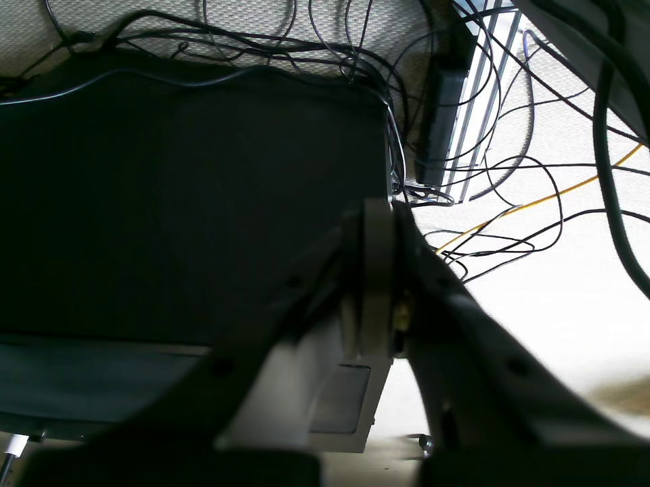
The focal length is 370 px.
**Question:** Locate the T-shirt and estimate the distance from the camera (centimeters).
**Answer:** not in the image

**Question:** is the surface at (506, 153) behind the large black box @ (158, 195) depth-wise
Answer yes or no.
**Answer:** yes

